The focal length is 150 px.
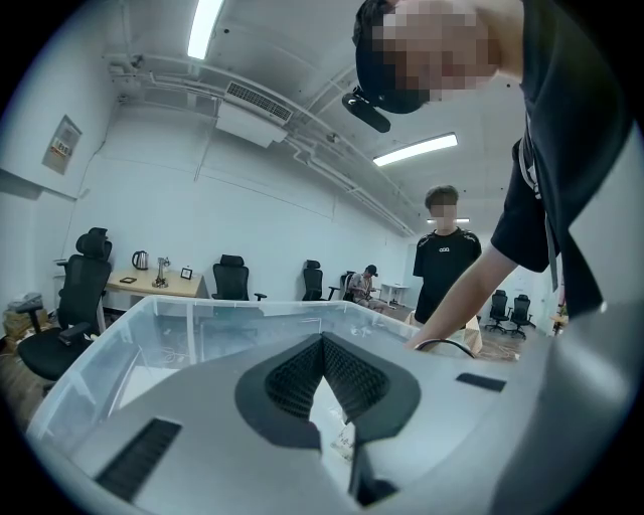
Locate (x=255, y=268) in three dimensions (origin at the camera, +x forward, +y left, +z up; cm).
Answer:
(232.7, 107.4, -17.1)

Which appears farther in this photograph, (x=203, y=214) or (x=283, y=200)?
(x=283, y=200)

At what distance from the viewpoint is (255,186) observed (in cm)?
222.7

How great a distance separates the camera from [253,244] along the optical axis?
2288 millimetres

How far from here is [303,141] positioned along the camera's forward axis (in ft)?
6.668

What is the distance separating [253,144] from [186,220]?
1.640 metres

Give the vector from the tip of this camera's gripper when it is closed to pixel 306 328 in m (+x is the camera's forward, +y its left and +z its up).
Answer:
(0.367, 0.059, -0.183)

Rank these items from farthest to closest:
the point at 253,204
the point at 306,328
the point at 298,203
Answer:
the point at 298,203 → the point at 253,204 → the point at 306,328

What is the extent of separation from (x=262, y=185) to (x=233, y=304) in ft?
8.107

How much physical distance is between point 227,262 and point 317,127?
2.595 m

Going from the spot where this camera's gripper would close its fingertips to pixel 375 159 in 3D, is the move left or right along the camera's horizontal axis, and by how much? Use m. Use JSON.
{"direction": "right", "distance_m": 0.800}

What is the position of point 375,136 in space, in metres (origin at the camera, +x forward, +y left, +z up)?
(2.320, -1.015, 2.284)

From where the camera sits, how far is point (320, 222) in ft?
10.075

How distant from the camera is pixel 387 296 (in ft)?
15.173

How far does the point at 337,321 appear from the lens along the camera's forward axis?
54.3 centimetres

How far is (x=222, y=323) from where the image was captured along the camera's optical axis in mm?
339

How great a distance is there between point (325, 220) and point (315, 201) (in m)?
0.450

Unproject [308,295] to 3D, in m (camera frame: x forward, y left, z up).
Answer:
(2.575, 0.231, -0.655)

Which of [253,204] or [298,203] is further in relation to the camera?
[298,203]

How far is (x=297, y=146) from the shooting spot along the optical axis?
201.4 centimetres

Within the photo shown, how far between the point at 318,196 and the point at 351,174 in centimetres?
100.1

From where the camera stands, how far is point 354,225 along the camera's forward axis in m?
3.708

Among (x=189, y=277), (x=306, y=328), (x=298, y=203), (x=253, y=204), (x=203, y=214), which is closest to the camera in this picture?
(x=306, y=328)

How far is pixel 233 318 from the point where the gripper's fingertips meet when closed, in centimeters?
36.0

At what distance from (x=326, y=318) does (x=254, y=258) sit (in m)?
2.109

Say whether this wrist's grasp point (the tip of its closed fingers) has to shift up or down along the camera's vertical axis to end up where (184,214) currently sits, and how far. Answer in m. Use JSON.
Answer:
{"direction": "up", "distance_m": 0.640}

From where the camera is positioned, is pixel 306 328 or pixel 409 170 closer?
pixel 306 328
